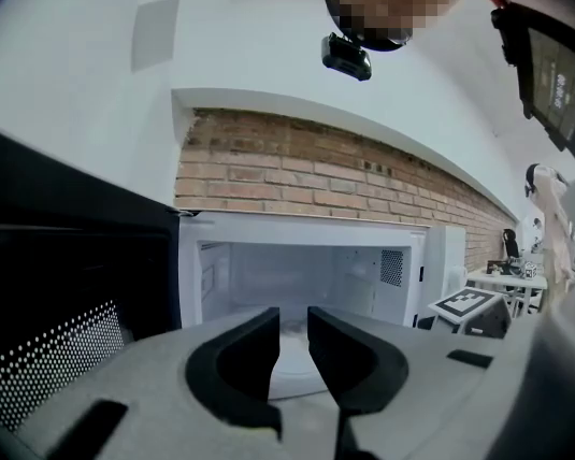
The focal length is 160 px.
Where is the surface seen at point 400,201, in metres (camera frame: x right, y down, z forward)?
(0.533, -0.134, 0.664)

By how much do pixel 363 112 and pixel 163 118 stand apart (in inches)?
25.63

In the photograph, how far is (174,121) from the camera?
0.417 meters

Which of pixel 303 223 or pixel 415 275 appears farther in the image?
pixel 415 275

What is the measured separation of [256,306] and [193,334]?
1.261 feet

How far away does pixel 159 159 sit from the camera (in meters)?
0.384

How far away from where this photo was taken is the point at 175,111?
1.326 feet

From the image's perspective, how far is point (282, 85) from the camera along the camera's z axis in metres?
0.398

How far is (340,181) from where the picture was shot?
0.604m

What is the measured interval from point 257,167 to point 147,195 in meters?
0.353

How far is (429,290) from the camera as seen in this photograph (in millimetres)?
192

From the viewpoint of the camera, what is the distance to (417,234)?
0.203 meters

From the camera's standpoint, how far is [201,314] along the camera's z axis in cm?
14.9

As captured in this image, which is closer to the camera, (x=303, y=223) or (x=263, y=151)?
(x=303, y=223)

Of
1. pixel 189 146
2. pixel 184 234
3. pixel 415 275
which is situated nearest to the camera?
pixel 184 234

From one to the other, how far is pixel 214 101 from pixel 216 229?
54.2 cm

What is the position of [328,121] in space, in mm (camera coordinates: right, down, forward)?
(152, -408, 532)

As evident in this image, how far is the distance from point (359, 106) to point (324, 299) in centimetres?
65.4

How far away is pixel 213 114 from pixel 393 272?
2.458 ft

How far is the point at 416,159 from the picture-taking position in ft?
2.359

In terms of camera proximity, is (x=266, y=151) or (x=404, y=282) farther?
(x=266, y=151)

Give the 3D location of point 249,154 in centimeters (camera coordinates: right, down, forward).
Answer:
(-13.5, -27.1, 54.1)

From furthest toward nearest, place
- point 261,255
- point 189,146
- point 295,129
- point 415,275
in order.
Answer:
point 295,129 > point 189,146 > point 261,255 > point 415,275
